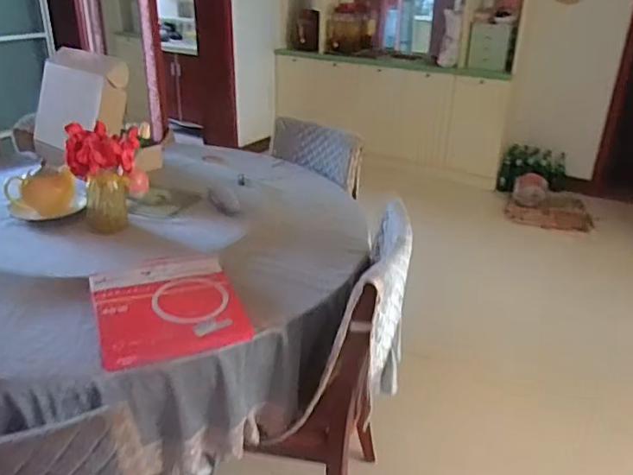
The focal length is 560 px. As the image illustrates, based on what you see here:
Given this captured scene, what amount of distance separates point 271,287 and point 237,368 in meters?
0.218

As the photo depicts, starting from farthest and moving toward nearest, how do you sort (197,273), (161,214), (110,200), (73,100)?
1. (73,100)
2. (161,214)
3. (110,200)
4. (197,273)

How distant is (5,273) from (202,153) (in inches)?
40.64

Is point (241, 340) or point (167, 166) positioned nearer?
point (241, 340)

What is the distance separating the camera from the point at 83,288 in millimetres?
1231

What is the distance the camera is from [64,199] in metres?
1.568

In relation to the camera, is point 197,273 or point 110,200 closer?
point 197,273

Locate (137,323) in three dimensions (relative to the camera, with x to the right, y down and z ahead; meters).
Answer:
(-0.366, 0.176, 1.144)

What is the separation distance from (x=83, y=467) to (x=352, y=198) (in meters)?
1.413

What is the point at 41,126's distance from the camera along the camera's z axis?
200.7 cm

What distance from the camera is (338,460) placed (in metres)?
1.362

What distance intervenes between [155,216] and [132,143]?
246 mm

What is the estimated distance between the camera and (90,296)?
120.7 centimetres

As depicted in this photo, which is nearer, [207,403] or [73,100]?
[207,403]

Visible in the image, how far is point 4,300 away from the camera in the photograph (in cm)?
118.6

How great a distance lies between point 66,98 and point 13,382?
4.293 ft

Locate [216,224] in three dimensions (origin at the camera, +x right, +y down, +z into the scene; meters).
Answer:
(-0.300, -0.037, 1.675)

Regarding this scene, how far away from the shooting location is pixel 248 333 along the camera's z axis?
1146 millimetres

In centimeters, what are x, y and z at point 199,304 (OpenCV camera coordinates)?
(-25.1, 14.3, 119.7)

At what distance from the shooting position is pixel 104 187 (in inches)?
57.84

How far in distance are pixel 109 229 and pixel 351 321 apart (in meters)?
0.784

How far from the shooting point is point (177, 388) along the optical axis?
1100mm

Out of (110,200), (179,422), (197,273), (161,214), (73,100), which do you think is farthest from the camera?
(73,100)
